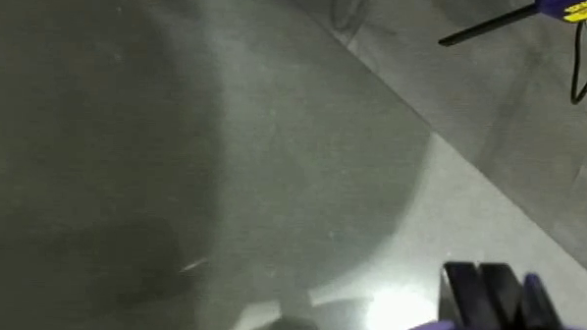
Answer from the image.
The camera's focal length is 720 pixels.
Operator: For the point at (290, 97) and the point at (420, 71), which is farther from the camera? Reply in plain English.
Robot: Out of the point at (290, 97) and the point at (420, 71), the one further from the camera is the point at (420, 71).
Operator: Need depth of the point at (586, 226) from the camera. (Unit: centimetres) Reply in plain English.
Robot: The z-distance from the camera to the point at (586, 226) is 155.8 centimetres.
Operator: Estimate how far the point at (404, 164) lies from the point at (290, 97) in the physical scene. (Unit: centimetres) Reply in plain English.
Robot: The estimated distance from the point at (404, 164) to the point at (290, 97) is 4.8 centimetres.
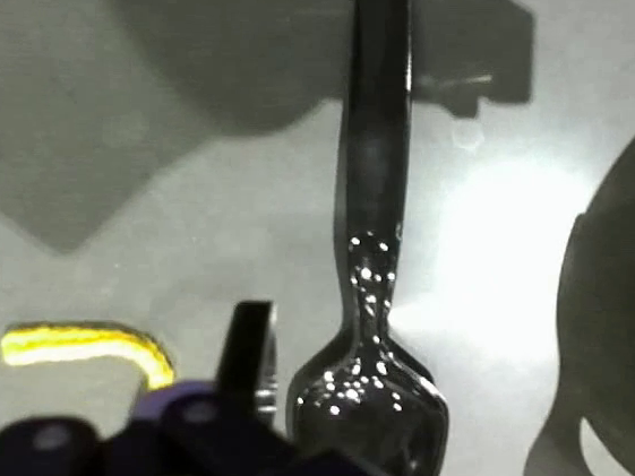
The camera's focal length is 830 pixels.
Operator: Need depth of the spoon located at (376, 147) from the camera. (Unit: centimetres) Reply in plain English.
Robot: The z-distance from the camera to the spoon located at (376, 147) is 29.8 centimetres.
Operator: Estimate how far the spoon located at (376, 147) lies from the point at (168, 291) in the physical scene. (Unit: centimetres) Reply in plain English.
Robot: The estimated distance from the spoon located at (376, 147) to the point at (168, 291) is 9.4 centimetres.
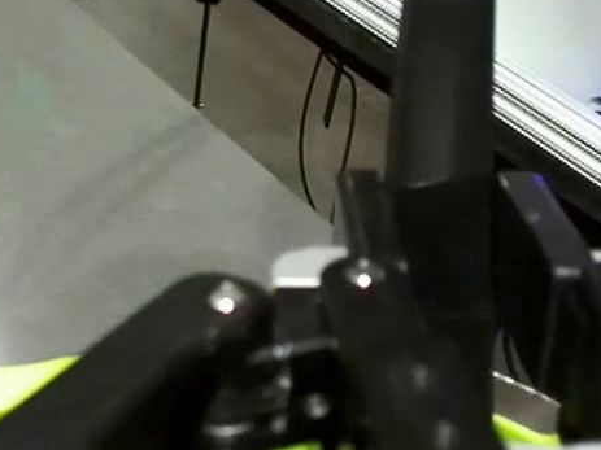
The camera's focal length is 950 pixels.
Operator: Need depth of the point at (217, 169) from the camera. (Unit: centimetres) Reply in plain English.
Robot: The z-distance from the camera to the point at (217, 169) is 40.5 centimetres.
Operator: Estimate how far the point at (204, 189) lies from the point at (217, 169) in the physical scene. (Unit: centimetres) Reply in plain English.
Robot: The estimated distance from the point at (204, 189) to the point at (217, 169) is 1.5 centimetres.
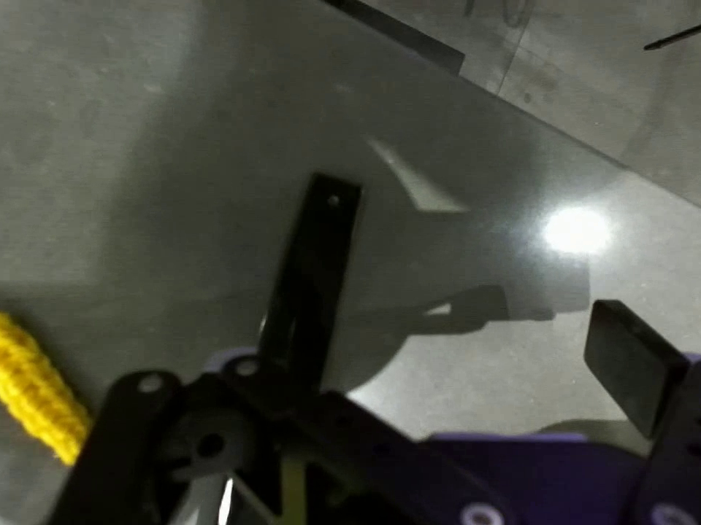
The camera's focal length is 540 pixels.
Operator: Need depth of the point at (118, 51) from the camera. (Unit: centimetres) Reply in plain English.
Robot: The z-distance from the camera to the point at (118, 51) is 14.4 centimetres.
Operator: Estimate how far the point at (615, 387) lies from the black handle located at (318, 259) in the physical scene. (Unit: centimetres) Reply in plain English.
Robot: The estimated distance from the point at (615, 387) to the black handle located at (318, 259) is 9.1 centimetres.
